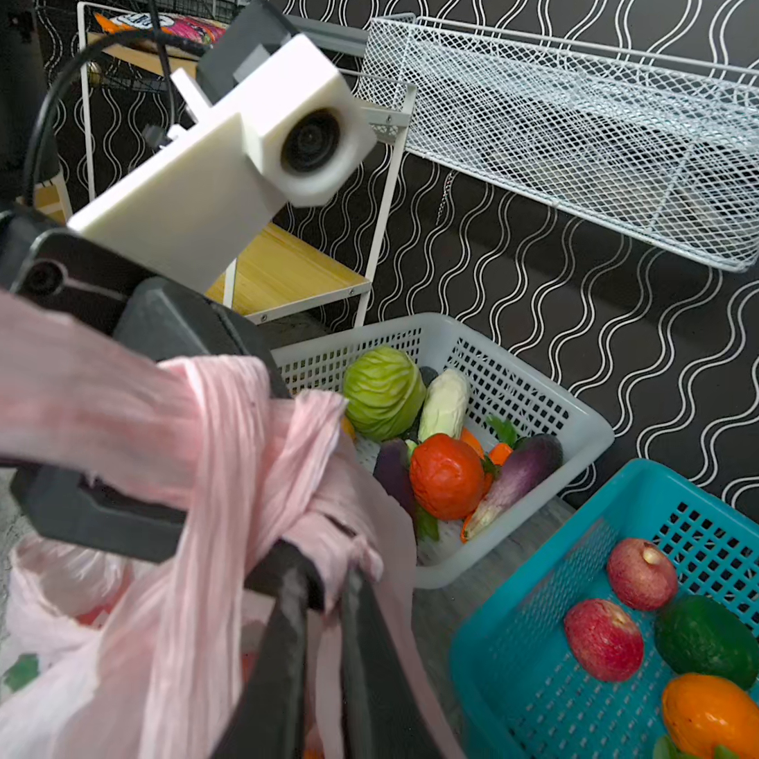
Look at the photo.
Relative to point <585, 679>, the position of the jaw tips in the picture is higher.
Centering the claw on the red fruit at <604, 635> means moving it 0.223 m to the right and 0.275 m down.
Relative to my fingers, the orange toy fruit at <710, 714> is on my right.
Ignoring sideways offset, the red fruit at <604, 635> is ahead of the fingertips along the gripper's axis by 0.159 m.
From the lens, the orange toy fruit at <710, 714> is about 0.323 m away.
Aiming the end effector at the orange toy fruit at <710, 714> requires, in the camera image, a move down.
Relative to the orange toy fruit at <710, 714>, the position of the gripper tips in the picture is higher.
